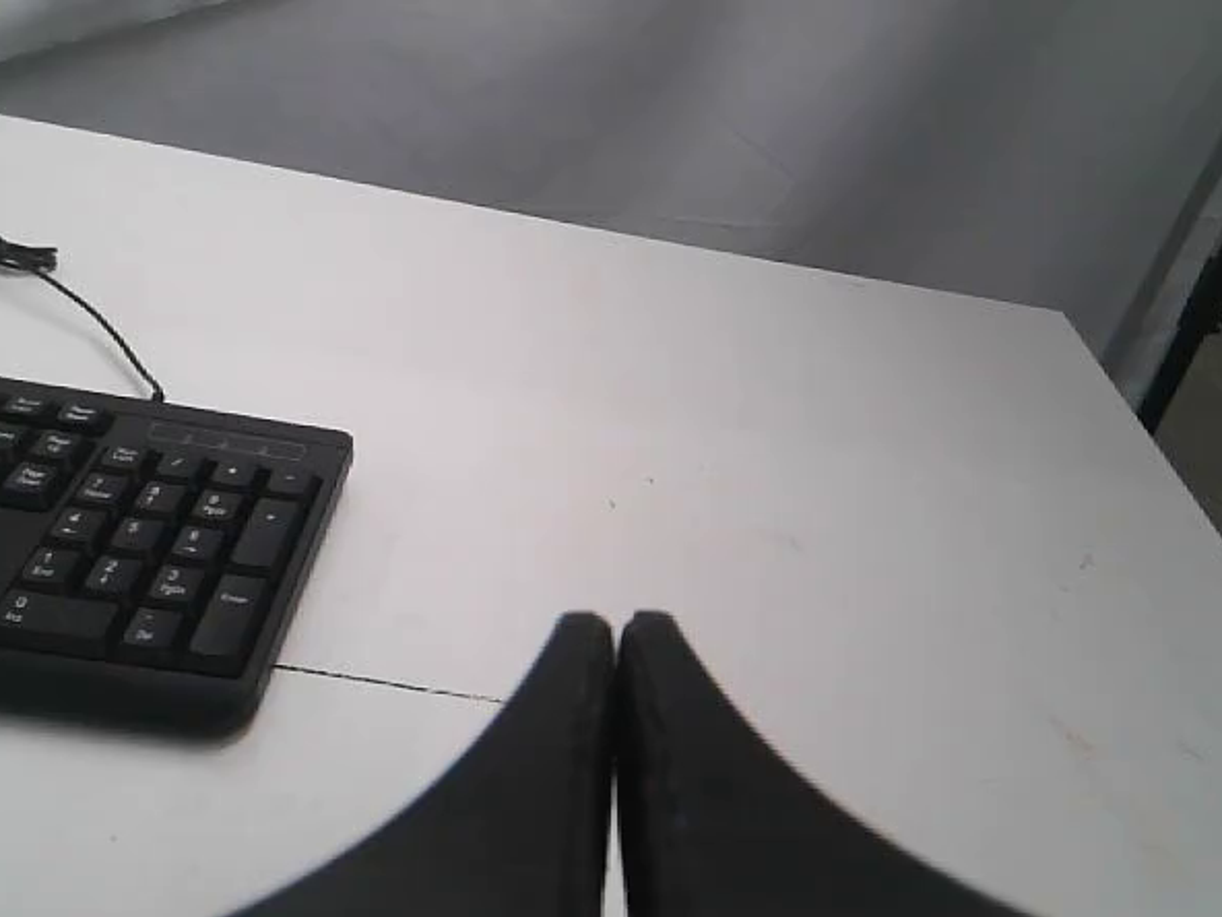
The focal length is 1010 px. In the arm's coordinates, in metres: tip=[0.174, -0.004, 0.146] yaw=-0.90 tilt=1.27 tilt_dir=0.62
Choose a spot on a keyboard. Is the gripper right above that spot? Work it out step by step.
Keyboard: pixel (116, 546)
Spot straight below the gripper: below the picture
Gap right in the picture ≈ -0.130 m
Gap up in the picture ≈ 0.167 m
Picture right, in the arm's axes = (cos(yaw), sin(yaw)) = (cos(-0.90), sin(-0.90)) = (0.622, -0.783)
Picture up, in the arm's axes = (-sin(yaw), cos(yaw)) = (0.783, 0.622)
Move = gap right × picture right + gap up × picture up = -0.130 × (0.622, -0.783) + 0.167 × (0.783, 0.622) = (0.050, 0.206) m
New position = tip + move = (0.174, -0.004) + (0.050, 0.206) = (0.224, 0.202) m
Length of the move = √(0.050² + 0.206²) = 0.212 m
Lined up (within 0.02 m)? 0.212 ≥ 0.02, so no
